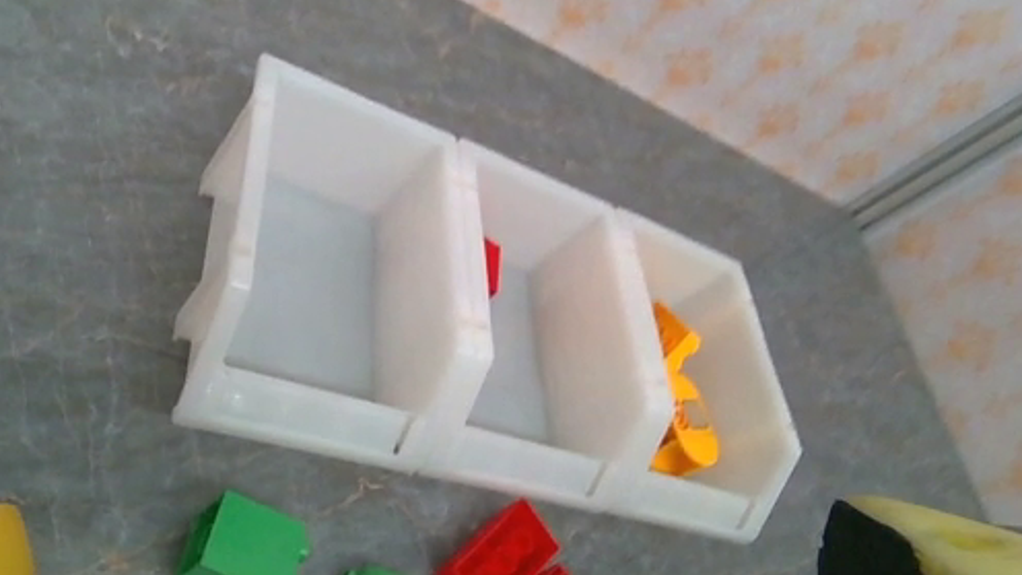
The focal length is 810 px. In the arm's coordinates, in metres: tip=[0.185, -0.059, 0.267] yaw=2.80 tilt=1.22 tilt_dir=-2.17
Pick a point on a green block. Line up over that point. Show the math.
Green block: pixel (244, 551)
Where the gripper would land: below the image
Error right in the image ≈ 0.068 m
Error up in the image ≈ 0.074 m
Image right, in the arm's axes = (cos(yaw), sin(yaw)) = (cos(2.80), sin(2.80)) = (-0.942, 0.335)
Image up, in the arm's axes = (-sin(yaw), cos(yaw)) = (-0.335, -0.942)
Move = error right × image right + error up × image up = 0.068 × (-0.942, 0.335) + 0.074 × (-0.335, -0.942) = (-0.089, -0.047) m
New position = tip + move = (0.185, -0.059) + (-0.089, -0.047) = (0.096, -0.106) m
Distance to move = √((-0.089)² + (-0.047)²) = 0.101 m
Already lined up (within 0.02 m)? 0.101 ≥ 0.02, so no
